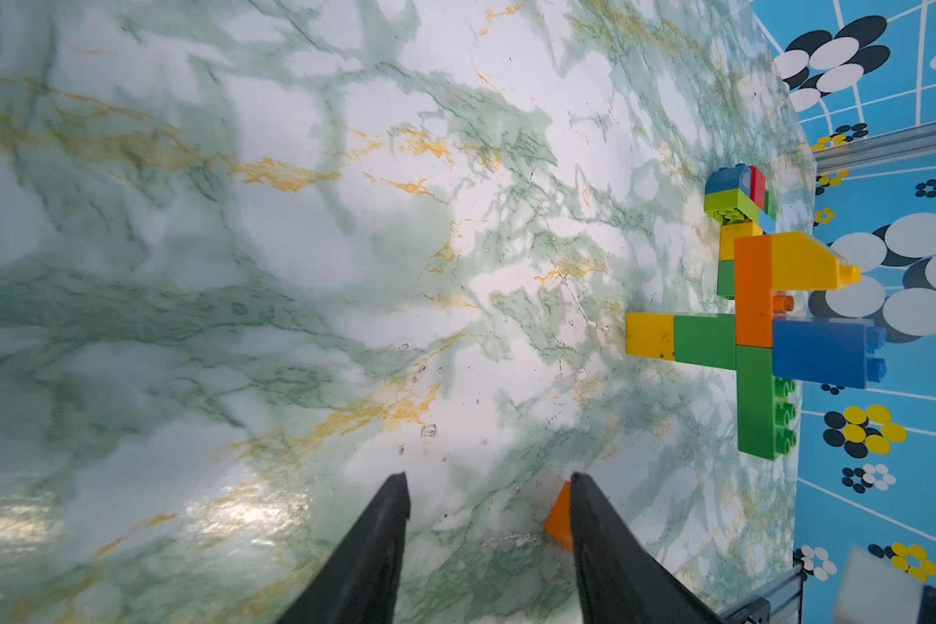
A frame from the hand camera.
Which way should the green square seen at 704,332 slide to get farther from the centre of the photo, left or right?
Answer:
right
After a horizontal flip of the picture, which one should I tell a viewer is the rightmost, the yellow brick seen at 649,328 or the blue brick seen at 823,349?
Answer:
the yellow brick
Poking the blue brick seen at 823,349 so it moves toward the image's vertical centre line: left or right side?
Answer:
right
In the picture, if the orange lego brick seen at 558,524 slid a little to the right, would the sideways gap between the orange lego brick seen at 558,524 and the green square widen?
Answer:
no
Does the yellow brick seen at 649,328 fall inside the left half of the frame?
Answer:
no
